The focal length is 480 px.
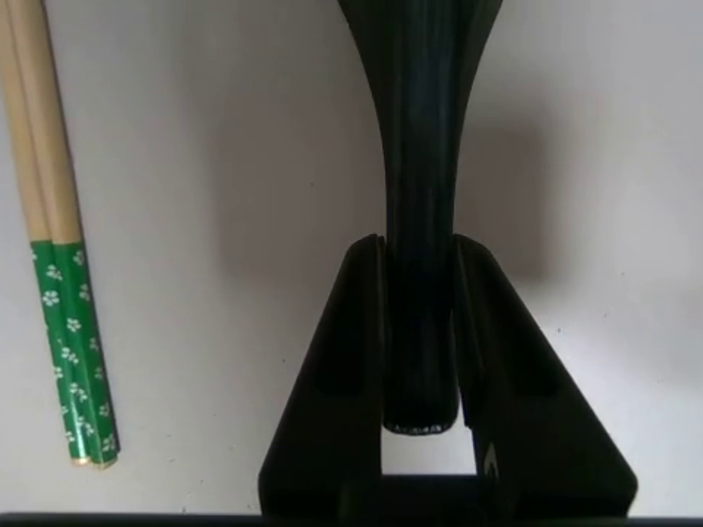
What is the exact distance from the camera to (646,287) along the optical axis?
0.483ft

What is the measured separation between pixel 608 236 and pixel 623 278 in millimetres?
16

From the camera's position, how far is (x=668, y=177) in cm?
13.6

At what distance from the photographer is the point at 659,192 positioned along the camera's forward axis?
0.14m

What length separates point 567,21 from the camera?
0.419 ft

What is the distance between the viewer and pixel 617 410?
156 millimetres

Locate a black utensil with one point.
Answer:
[418, 132]

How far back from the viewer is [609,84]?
0.422ft

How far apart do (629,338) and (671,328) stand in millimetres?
14

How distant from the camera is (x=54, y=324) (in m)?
0.16

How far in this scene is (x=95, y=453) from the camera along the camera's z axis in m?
0.17

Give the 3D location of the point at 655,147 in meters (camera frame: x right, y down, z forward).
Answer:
(0.090, -0.034, 0.134)

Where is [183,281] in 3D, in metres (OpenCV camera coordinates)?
(-0.055, 0.006, 0.160)
